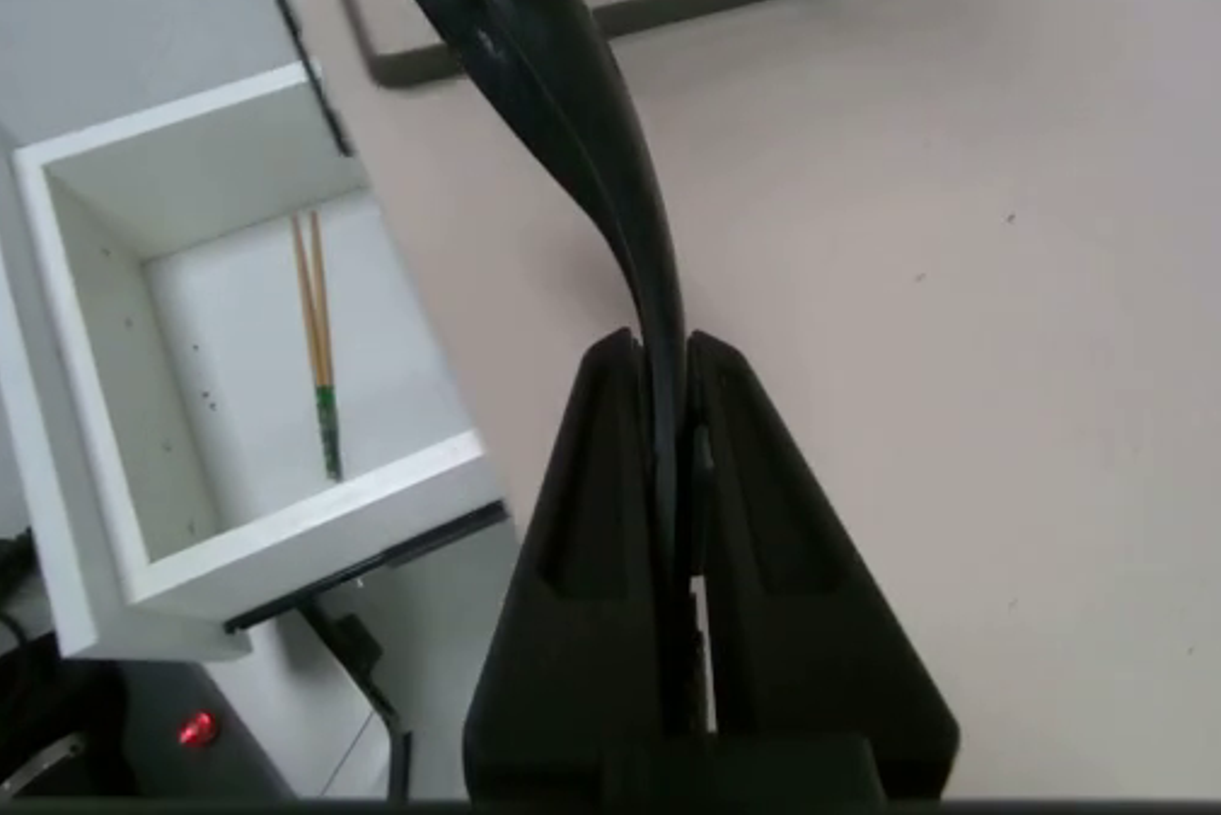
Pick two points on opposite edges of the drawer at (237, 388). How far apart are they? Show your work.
Physical size ~ 34.4 cm
Endpoints: (171, 105), (285, 593)
Size in pixels = sqrt((285 - 171)**2 + (593 - 105)**2) = 501 px
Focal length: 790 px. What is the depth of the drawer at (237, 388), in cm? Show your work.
Distance = focal length * physical size / size in pixels = 790 * 34.4 / 501 = 54.2 cm
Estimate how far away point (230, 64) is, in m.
1.13
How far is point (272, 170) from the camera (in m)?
0.62
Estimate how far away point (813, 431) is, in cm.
18.8
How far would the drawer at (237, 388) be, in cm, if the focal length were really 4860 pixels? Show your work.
Distance = focal length * physical size / size in pixels = 4860 * 34.4 / 501 = 333.7 cm
